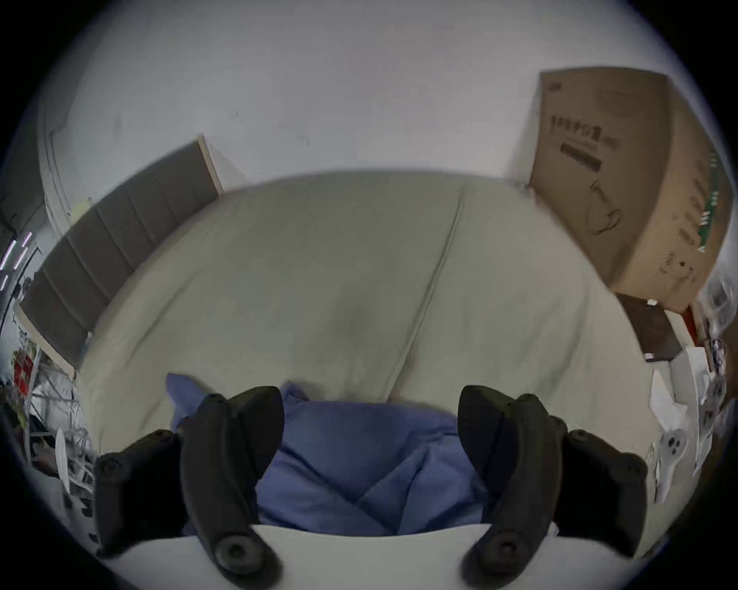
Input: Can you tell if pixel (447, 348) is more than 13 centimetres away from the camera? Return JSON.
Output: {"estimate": true}
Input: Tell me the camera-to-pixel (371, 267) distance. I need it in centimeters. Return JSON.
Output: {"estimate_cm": 34.5}
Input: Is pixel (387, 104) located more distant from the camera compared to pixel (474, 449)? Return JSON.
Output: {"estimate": true}
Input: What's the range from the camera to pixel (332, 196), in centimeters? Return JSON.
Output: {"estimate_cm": 57.9}
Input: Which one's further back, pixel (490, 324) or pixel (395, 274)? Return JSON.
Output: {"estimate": "pixel (395, 274)"}
